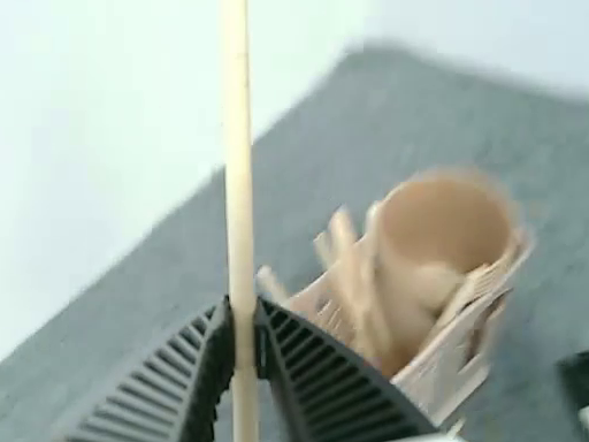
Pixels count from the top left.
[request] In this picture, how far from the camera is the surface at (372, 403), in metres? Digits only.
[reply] 0.090
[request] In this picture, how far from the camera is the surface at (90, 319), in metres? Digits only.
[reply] 0.496
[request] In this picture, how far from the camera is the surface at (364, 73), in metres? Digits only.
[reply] 0.683
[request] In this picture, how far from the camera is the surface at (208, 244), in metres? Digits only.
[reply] 0.536
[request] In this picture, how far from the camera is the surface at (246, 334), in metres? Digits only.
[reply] 0.127
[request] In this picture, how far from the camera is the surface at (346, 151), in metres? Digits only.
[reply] 0.592
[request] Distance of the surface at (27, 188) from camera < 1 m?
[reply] yes
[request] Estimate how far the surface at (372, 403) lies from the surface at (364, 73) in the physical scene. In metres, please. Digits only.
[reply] 0.640
